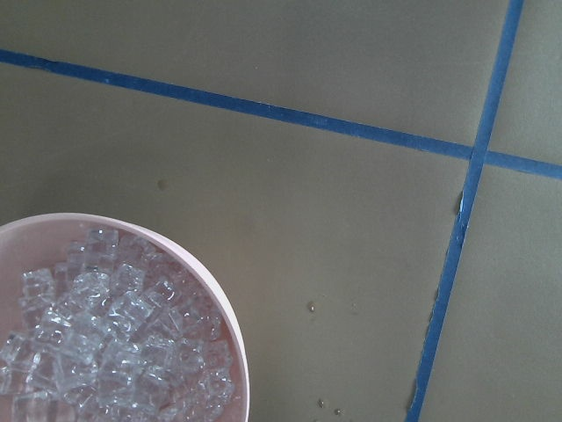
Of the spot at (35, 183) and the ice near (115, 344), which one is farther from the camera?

The spot at (35, 183) is the farther one.

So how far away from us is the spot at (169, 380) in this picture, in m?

The depth is 0.282 m.

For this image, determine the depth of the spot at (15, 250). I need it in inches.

Around 10.4 in.

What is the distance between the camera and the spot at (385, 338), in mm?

Around 320 mm.

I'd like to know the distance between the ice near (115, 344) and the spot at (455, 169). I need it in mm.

Roughly 277 mm.

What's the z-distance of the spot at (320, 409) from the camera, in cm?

Roughly 32.6 cm from the viewpoint.

